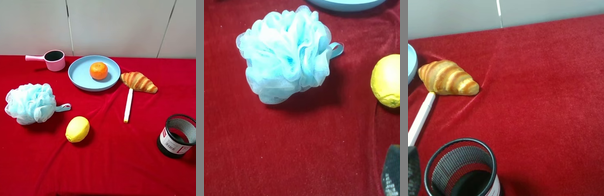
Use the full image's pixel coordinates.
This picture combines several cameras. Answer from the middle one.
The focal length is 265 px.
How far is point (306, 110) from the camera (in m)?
0.403
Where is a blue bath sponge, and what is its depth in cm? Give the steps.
Pixel: (287, 53)
Endpoints: (245, 70), (330, 33)
Size in pixels = sqrt((330 - 245)^2 + (70 - 33)^2) = 93 px
Real size: about 12.6 cm
Distance = focal length * real size / size in pixels = 265 * 12.6 / 93 = 35.9 cm
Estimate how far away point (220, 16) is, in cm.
50.7
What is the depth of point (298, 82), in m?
0.358
